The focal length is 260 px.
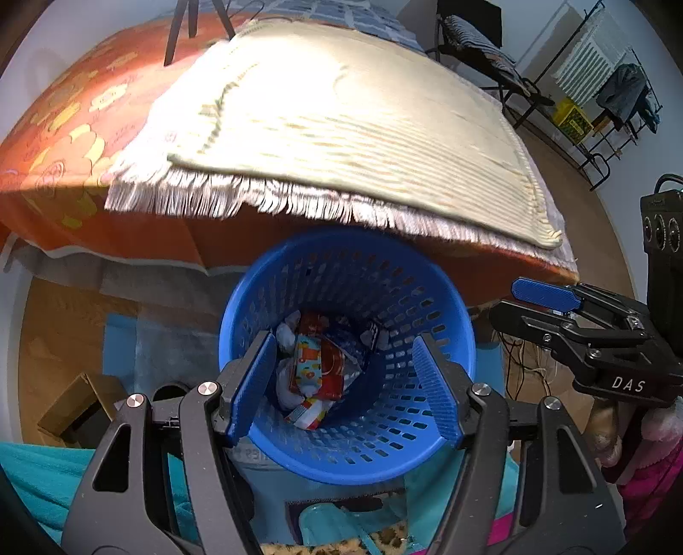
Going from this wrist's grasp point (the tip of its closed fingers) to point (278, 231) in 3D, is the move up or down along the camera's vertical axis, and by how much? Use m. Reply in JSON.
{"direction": "up", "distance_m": 0.070}

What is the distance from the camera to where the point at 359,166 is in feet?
0.736

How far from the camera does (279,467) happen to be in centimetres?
34.9

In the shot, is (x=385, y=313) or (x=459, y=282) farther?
(x=385, y=313)

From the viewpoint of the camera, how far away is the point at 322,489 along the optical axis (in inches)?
13.82

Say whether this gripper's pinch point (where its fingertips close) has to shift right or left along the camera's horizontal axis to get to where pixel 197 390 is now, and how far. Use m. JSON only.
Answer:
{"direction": "left", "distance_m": 0.047}

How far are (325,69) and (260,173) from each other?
0.735ft

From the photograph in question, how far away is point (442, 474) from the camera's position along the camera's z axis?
0.806ft

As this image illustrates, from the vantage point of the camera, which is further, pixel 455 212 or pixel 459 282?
pixel 459 282

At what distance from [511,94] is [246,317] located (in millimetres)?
2219

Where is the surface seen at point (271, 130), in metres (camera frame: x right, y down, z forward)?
(-0.065, -0.128, 0.212)

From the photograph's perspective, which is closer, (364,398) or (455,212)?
(455,212)

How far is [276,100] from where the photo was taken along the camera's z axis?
228mm

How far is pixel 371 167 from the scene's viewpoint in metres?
0.228

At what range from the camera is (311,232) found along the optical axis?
9.48 inches

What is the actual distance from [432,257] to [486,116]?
0.374 m

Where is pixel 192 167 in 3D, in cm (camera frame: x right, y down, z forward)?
(-12.2, -8.3, 17.7)

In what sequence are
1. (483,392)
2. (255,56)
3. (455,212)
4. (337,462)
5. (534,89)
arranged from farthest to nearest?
1. (534,89)
2. (255,56)
3. (455,212)
4. (337,462)
5. (483,392)

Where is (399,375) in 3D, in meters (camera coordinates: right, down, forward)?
(0.085, 0.157, 0.364)

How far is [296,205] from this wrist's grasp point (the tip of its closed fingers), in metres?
0.108

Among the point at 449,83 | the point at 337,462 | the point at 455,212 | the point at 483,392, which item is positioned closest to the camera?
the point at 483,392

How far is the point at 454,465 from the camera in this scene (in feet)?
0.793

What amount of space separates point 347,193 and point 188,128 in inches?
6.24

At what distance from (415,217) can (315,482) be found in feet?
1.509

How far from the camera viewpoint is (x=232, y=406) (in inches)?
2.66

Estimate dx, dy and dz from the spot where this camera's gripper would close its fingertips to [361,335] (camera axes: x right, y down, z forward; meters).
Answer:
(0.032, 0.074, 0.294)

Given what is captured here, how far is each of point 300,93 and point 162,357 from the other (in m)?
0.463
